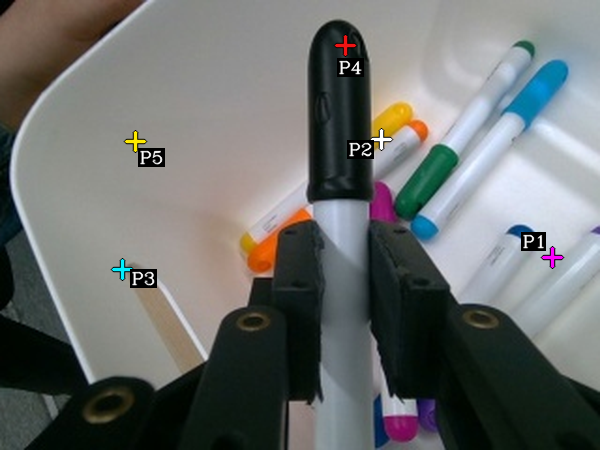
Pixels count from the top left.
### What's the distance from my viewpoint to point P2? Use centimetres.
25.4 cm

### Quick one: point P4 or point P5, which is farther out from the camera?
Point P5

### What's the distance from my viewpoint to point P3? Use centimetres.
15.2 cm

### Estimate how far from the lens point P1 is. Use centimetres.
21.8 cm

